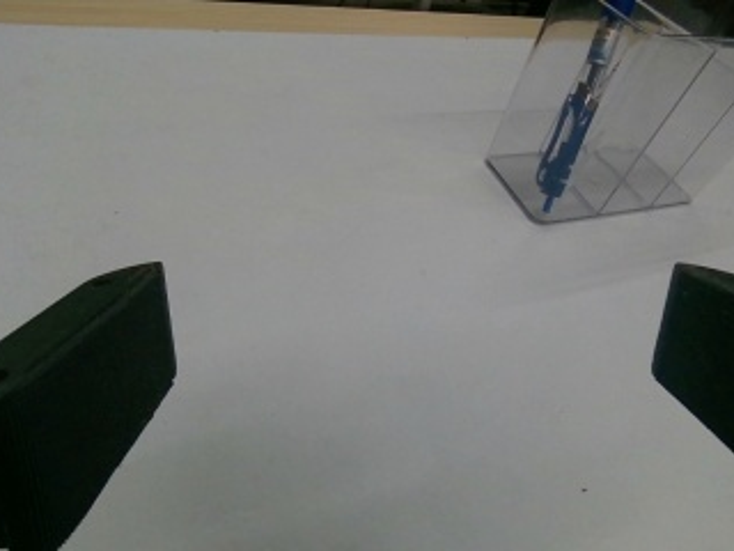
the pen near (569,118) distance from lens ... 0.227 metres
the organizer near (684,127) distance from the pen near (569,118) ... 0.060 metres
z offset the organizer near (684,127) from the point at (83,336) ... 0.168 metres
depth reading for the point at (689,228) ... 0.281 metres
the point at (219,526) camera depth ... 0.143 metres
